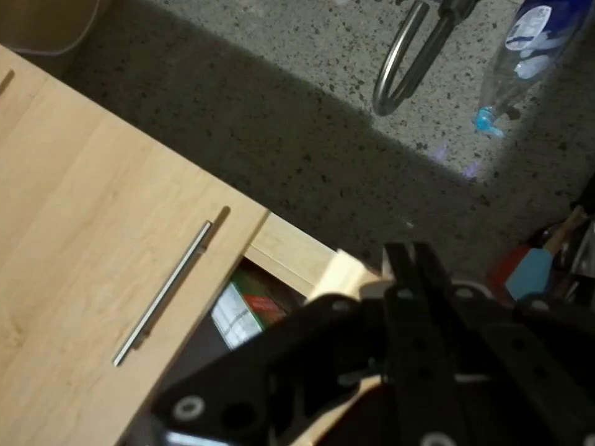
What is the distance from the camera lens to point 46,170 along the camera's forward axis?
0.64 metres

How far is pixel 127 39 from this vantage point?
1060mm

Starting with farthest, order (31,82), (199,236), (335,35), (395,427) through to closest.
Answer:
1. (335,35)
2. (31,82)
3. (199,236)
4. (395,427)

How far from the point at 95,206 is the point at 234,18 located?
59.9 centimetres

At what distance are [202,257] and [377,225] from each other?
0.38 metres

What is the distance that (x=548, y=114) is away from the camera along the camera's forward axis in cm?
80.2

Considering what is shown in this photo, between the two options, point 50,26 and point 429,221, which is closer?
point 429,221

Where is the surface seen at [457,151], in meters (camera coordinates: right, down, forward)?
(0.298, -0.134, 0.834)

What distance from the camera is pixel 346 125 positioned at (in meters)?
0.90

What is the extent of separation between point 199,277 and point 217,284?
2.4 cm

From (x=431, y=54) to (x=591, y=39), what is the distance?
288 millimetres

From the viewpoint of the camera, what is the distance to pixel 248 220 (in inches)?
22.86

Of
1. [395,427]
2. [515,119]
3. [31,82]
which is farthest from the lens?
[515,119]

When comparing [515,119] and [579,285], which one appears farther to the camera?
[515,119]

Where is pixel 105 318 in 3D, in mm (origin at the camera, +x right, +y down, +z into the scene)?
(-240, 120, 586)

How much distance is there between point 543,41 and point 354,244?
48.4 centimetres

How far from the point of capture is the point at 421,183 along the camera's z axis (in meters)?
0.84

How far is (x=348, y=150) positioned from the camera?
2.926 ft

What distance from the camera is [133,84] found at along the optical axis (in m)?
1.03

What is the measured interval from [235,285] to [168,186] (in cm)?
15.4

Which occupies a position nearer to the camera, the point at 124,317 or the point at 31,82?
the point at 124,317

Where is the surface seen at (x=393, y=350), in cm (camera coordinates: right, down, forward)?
(2.0, 2.7, 9.5)

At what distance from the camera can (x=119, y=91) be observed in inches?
40.92
